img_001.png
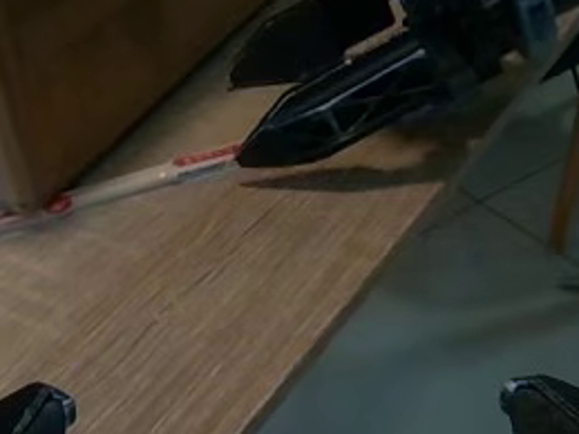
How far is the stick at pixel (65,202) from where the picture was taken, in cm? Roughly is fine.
32
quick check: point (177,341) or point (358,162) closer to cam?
point (177,341)
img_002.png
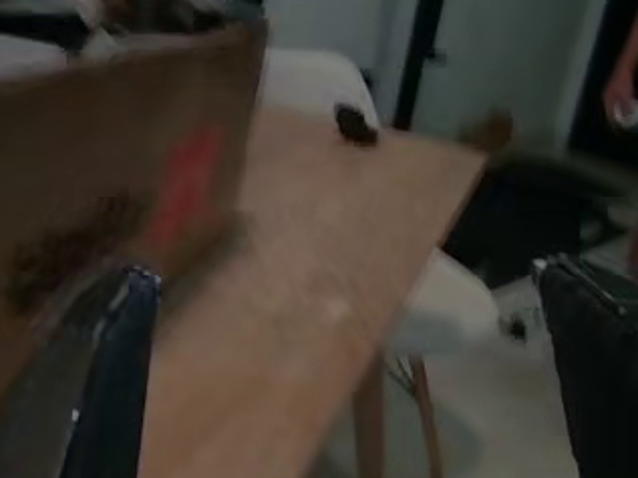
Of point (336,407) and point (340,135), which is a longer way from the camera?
point (340,135)
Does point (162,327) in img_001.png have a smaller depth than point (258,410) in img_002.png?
Yes
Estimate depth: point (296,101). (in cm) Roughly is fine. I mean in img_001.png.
32
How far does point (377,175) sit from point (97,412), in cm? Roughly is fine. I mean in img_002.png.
85
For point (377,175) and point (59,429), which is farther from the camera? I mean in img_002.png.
point (377,175)
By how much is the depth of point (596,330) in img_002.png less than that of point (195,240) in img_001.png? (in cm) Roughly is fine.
21
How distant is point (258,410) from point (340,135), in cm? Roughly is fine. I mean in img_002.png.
64
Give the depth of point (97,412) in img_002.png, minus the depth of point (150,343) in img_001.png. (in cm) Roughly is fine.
-19
